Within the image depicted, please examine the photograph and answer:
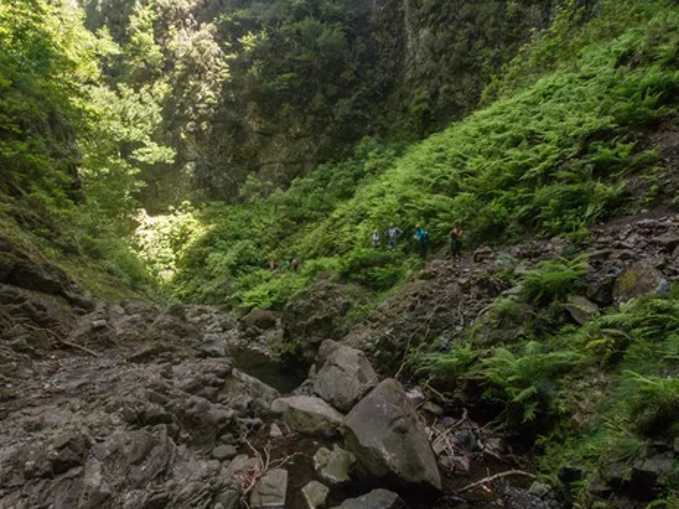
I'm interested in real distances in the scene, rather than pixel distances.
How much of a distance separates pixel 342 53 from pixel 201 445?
2692 centimetres

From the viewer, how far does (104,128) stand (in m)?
18.5

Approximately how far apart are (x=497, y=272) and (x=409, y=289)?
2215 millimetres

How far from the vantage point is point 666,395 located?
4.52 metres

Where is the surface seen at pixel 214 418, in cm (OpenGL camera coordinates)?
(-195, -254, -643)

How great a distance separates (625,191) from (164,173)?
2602cm

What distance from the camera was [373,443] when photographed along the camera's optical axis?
5.62 metres

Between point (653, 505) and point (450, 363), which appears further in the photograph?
point (450, 363)

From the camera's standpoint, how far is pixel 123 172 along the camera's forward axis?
19568 millimetres

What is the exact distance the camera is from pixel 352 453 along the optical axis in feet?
19.6

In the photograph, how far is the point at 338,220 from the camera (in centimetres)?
1754

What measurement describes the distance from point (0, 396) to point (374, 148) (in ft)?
69.0

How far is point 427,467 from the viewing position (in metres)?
5.41

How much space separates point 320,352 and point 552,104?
9.63 m

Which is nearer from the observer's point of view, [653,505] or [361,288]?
[653,505]

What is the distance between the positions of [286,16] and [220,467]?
29.1m

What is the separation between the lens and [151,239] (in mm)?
24137

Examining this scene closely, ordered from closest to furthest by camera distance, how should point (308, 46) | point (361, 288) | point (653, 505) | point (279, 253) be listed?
point (653, 505), point (361, 288), point (279, 253), point (308, 46)

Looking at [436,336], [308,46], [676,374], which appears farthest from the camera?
[308,46]

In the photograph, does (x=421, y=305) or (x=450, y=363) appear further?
(x=421, y=305)

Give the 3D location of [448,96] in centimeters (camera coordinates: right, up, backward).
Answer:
(569, 845, -2239)

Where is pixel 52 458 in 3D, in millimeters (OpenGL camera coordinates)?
(-2906, -2053, -4060)

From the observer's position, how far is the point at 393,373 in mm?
9148
